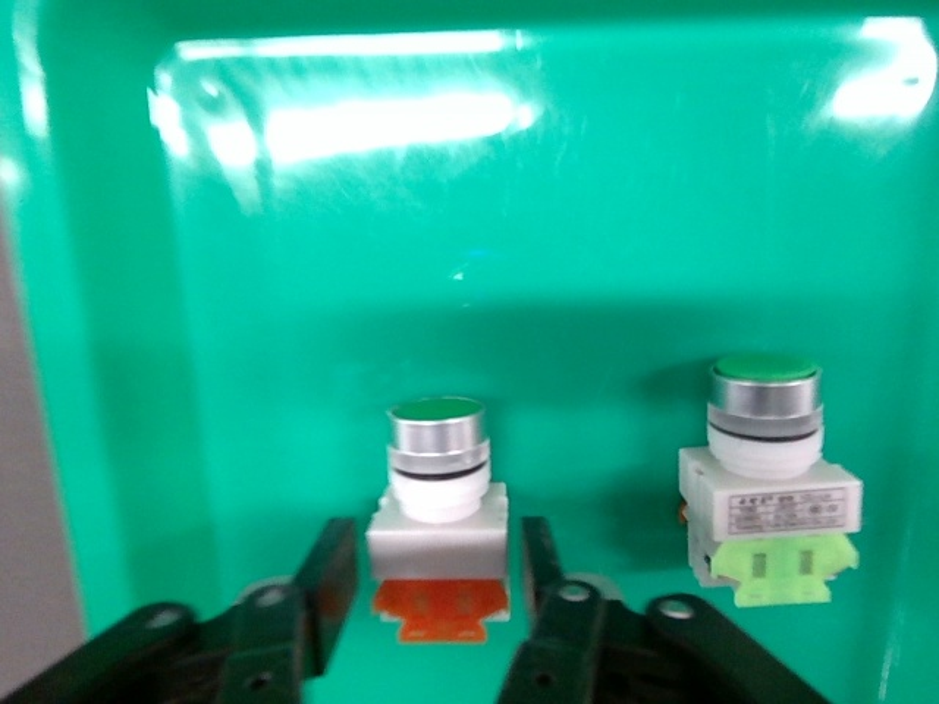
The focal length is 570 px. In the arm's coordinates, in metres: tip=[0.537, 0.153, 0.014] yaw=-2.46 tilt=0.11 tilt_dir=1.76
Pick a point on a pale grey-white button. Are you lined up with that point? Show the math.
Pale grey-white button: at (437, 506)
Going straight down, the gripper lands at: (438, 573)
Gap right in the image ≈ 0.001 m
Gap up in the image ≈ 0.025 m
Image right, in the arm's axes = (cos(yaw), sin(yaw)) = (cos(-2.46), sin(-2.46)) = (-0.777, -0.630)
Image up, in the arm's axes = (-sin(yaw), cos(yaw)) = (0.630, -0.777)
Move = gap right * image right + gap up * image up = 0.001 * (-0.777, -0.630) + 0.025 * (0.630, -0.777) = (0.015, -0.020) m
New position = tip + move = (0.537, 0.153) + (0.015, -0.020) = (0.552, 0.133) m
Length of the move = sqrt(0.015^2 + (-0.020)^2) = 0.025 m
Lined up (within 0.02 m)? 0.025 >= 0.02, so no
